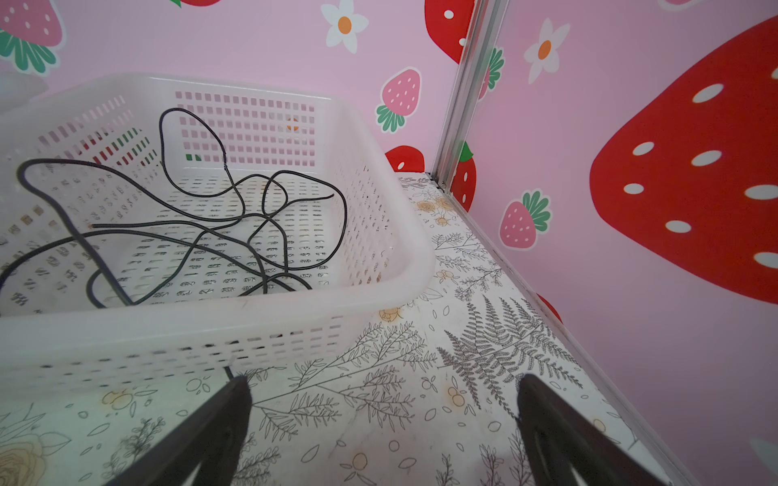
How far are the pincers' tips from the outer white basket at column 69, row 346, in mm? The fingertips are 105 millimeters from the outer white basket at column 69, row 346.
